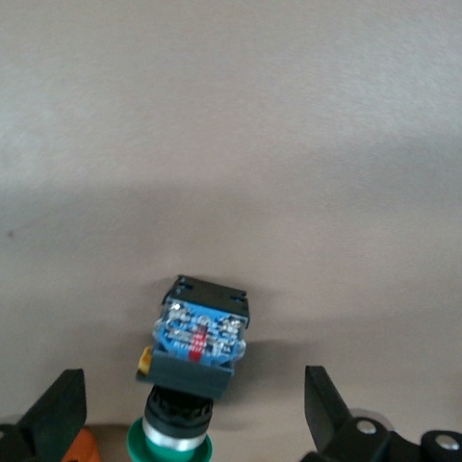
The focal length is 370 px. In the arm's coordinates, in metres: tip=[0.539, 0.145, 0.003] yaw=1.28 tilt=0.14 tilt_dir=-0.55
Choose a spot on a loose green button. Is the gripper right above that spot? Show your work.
Loose green button: at (192, 371)
Where the gripper would land: (197, 376)
Error right in the picture: about 0.000 m
Error up in the picture: about 0.011 m
Picture right, in the arm's axes = (cos(yaw), sin(yaw)) = (cos(1.28), sin(1.28)) = (0.287, 0.958)
Picture up, in the arm's axes = (-sin(yaw), cos(yaw)) = (-0.958, 0.287)
Move = error right * picture right + error up * picture up = 0.000 * (0.287, 0.958) + 0.011 * (-0.958, 0.287) = (-0.011, 0.003) m
Goal = tip + move = (0.539, 0.145) + (-0.011, 0.003) = (0.528, 0.148) m
Length of the move = sqrt((-0.011)^2 + 0.003^2) = 0.011 m
Lined up (within 0.02 m)? 0.011 < 0.02, so yes
